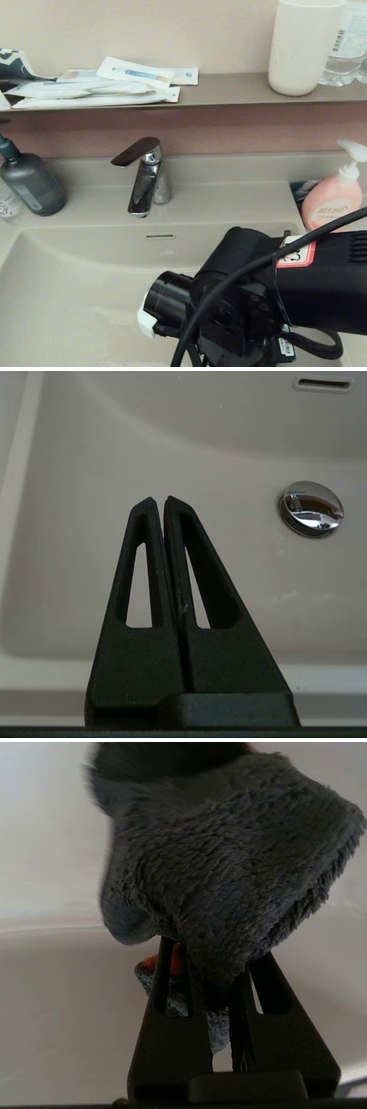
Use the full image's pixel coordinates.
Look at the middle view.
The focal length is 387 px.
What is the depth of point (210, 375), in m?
0.423
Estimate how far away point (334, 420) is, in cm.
45.3
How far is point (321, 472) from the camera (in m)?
0.476
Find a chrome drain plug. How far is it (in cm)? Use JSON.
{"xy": [311, 509], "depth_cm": 42.9}
